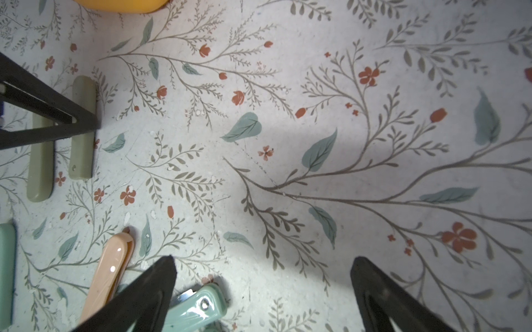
Someone wants to drag the pink knife at (109, 267) to the mint knife at (198, 304). Do they drag it right or left in the picture? right
If the gripper has to avoid the mint knife at (198, 304), which way should it move vertically in the image, up or down? up
